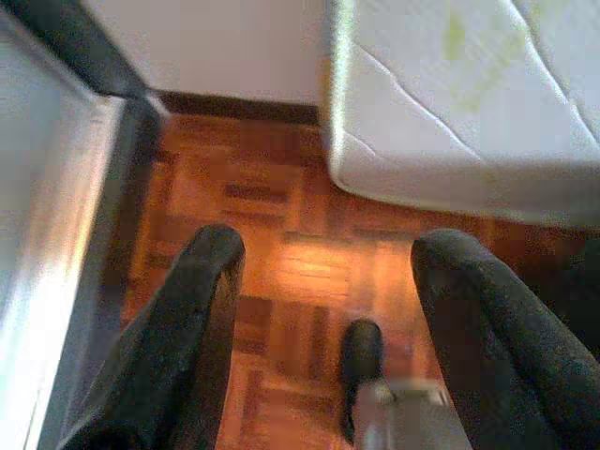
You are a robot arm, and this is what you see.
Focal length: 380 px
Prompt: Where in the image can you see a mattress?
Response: (469,84)

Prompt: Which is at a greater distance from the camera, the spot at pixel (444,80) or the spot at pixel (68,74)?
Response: spot at pixel (68,74)

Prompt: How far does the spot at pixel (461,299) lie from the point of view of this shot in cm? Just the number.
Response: 7.6

